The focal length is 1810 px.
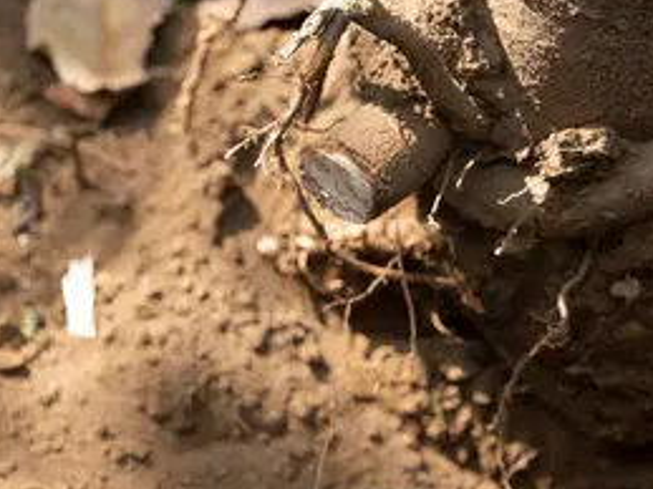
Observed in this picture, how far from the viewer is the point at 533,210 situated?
2.21 m

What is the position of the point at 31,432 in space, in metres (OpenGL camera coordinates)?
(-0.39, -0.25, -2.46)

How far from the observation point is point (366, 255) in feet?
8.13

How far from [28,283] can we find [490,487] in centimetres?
72

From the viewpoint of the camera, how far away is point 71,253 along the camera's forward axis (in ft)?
8.71

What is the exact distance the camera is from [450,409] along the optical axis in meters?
2.47

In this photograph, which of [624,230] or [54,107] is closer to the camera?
[624,230]

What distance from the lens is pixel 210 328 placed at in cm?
254

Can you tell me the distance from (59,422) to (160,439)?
14 centimetres

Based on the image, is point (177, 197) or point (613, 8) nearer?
point (613, 8)

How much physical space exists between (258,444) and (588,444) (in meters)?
0.45

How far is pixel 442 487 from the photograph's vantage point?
2.46 metres

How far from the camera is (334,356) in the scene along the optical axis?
2542 millimetres

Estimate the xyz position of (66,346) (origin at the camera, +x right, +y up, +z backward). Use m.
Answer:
(-0.36, -0.14, -2.55)

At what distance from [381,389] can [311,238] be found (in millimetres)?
230

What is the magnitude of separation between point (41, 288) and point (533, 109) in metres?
0.81

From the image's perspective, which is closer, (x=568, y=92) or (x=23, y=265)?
(x=568, y=92)

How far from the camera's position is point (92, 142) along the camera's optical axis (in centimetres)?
277

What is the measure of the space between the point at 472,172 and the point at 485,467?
0.45 m

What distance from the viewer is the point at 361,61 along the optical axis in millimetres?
2326

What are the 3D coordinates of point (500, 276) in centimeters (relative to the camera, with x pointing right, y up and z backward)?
(23, -4, -235)
